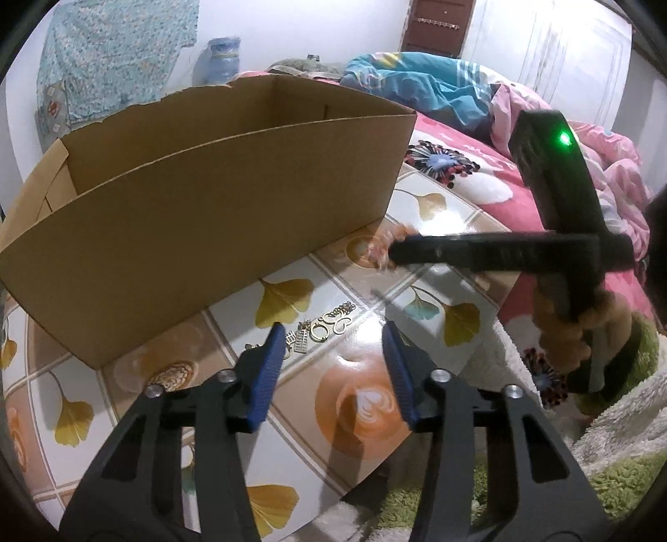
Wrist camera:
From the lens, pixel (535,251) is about 95 millimeters away.
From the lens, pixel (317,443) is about 115 millimeters away.
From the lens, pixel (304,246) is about 197 millimeters away.
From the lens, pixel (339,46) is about 1824 millimeters away.
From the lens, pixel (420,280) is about 208 millimeters away.
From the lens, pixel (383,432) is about 124 millimeters away.
